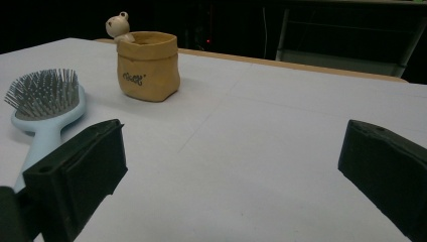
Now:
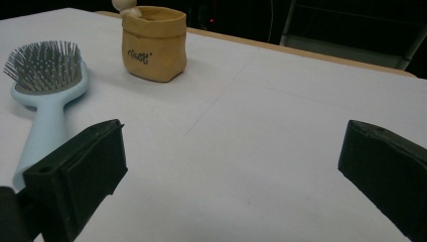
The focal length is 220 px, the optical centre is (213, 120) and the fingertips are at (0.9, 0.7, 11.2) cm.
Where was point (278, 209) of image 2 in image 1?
[272, 219]
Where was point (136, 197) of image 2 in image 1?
[130, 214]
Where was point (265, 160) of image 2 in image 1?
[259, 172]
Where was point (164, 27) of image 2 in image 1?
[156, 50]
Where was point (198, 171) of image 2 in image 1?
[192, 186]
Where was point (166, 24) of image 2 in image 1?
[158, 47]
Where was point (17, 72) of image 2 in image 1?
[17, 99]
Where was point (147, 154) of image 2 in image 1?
[141, 172]
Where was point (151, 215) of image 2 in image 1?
[144, 231]
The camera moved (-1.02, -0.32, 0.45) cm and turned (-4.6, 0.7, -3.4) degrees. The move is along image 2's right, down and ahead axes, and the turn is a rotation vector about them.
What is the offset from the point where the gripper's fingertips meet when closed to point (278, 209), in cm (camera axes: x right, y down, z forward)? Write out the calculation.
Same point in image 1: (272, 219)
Lens distortion: small
Without the rotation = (272, 219) rotated by (4.6, -0.7, 3.4) degrees = (262, 201)
Parallax in x = 262 - 278 = -16 px
Pixels from centre = 262 - 213 = 49 px
Depth = (focal length * move right - pixels from centre * move ahead) / parallax = (220 * (-1.02) - 49 * 0.45) / (-16) = (-224.4 - 22.05) / (-16) = -246.45 / (-16) = 15.4 cm
Right of the camera = (x - centre x) * depth / focal length = (278 - 213) * 15.4 / 220 = 4.5 cm
Down from the camera = (y - centre y) * depth / focal length = (209 - 120) * 15.4 / 220 = 6.2 cm
Offset = (right, down, depth) - fingertips = (4.5, 6.2, 15.4) - (0.9, 0.7, 11.2) = (3.6, 5.5, 4.2) cm
Between the fingers? no
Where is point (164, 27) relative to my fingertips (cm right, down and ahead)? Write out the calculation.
Same point in image 1: (156, 50)
Lens distortion: small
Without the rotation = (156, 50) rotated by (4.6, -0.7, 3.4) degrees = (156, 26)
Parallax in x = 156 - 164 = -8 px, too small to triangulate
Estimated depth ~ 24.8 cm
Right of the camera = (x - centre x) * depth / focal length = (164 - 213) * 24.8 / 220 = -5.5 cm
Down from the camera = (y - centre y) * depth / focal length = (27 - 120) * 24.8 / 220 = -10.5 cm
Offset = (right, down, depth) - fingertips = (-5.5, -10.5, 24.8) - (0.9, 0.7, 11.2) = (-6.4, -11.2, 13.6) cm
Between the fingers? no
